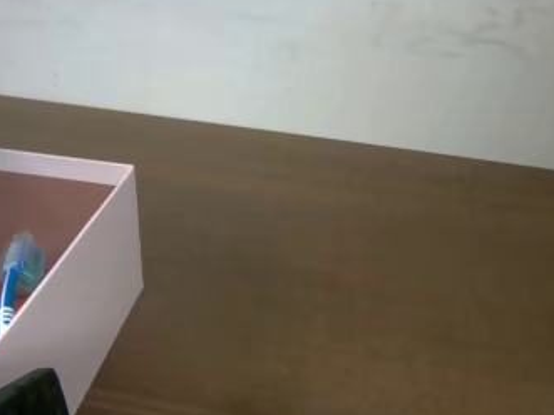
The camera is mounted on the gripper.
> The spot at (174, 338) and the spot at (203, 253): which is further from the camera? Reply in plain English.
The farther one is the spot at (203, 253).
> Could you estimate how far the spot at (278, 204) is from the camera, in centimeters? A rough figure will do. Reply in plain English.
Roughly 49cm.
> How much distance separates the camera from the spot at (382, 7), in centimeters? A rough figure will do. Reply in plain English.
That's 55cm.
